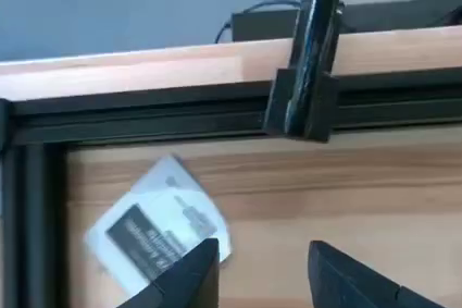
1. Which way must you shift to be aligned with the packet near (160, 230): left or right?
Left, no doubt.
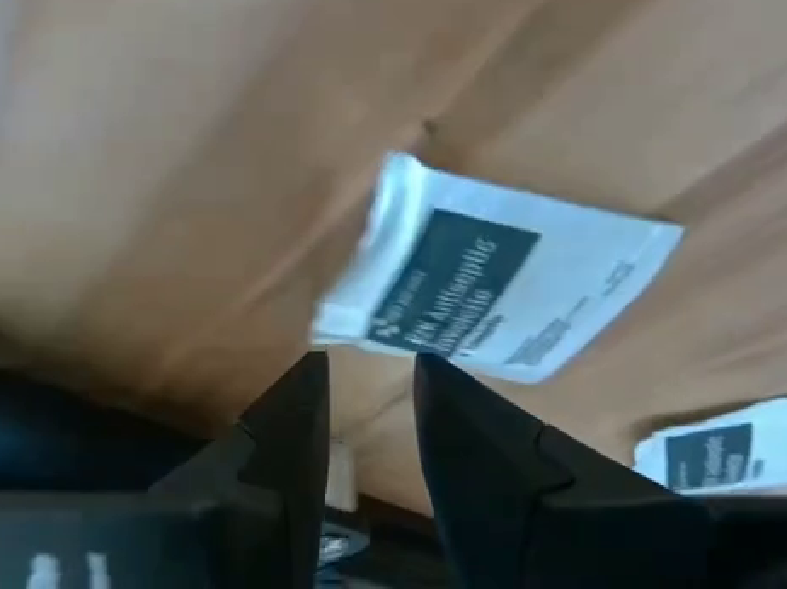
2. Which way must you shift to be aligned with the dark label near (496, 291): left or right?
Right, no doubt.
